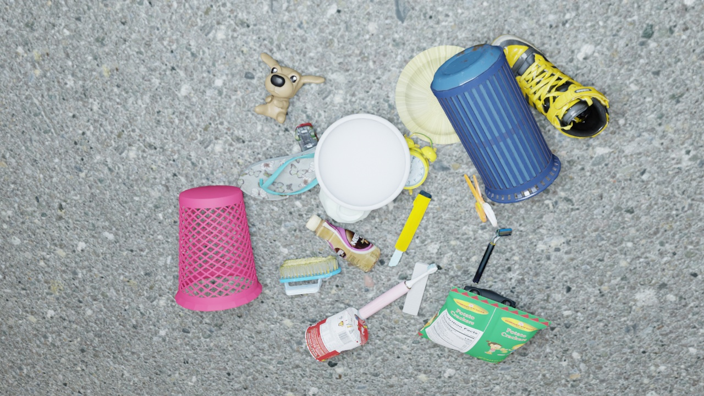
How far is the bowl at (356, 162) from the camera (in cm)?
94.0
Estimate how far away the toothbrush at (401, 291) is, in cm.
110.3
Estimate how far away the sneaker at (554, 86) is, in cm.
86.0
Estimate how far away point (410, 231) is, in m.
1.05
